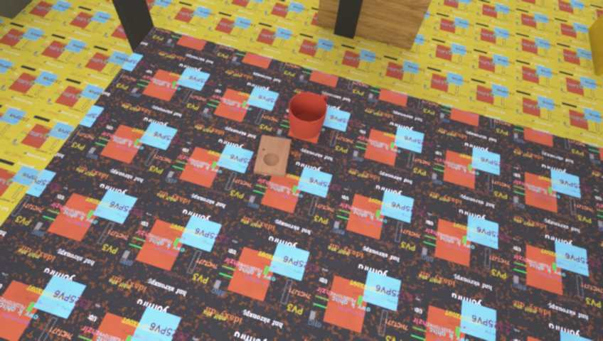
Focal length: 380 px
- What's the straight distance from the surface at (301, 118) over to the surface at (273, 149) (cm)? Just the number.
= 11.8
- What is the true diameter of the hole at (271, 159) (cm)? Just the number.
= 3.4
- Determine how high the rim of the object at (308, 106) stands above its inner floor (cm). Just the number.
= 6.8
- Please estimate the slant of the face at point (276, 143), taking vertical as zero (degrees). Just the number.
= 90
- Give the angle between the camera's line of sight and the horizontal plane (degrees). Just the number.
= 60
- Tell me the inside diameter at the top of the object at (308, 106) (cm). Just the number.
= 8.2
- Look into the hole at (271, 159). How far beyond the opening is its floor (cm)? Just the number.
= 0.9
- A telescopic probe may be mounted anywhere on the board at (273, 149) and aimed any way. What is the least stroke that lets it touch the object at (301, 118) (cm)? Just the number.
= 1.9
